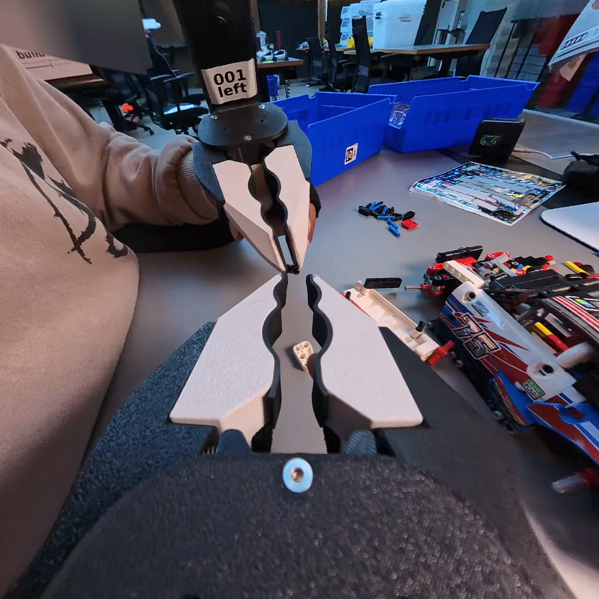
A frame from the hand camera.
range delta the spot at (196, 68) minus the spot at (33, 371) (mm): 28
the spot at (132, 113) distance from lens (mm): 3919
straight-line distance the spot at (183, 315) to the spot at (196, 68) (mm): 201
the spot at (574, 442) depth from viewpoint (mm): 126
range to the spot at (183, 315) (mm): 255
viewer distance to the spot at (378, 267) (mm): 292
